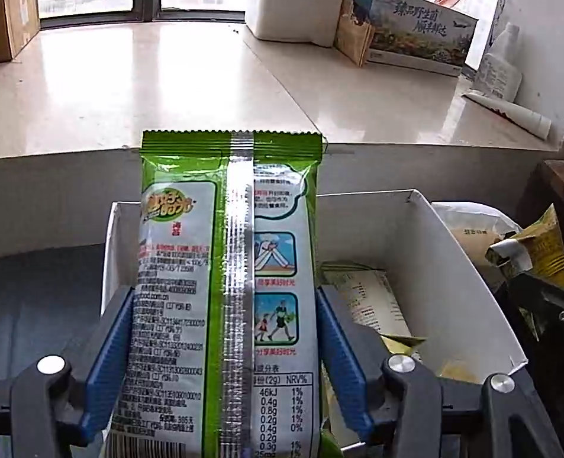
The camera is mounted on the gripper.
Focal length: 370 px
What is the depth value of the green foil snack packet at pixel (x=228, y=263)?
It's about 11 cm away.
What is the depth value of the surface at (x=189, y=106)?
It's about 38 cm away.
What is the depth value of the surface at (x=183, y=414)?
It's about 8 cm away.
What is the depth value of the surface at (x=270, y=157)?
It's about 13 cm away.
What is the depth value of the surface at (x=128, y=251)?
It's about 29 cm away.
